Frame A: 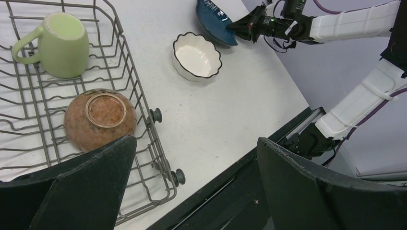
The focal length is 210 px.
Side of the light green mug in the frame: left.
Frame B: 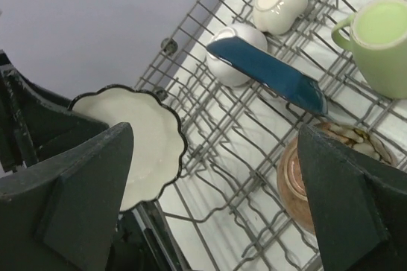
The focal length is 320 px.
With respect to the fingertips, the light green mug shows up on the right side of the frame.
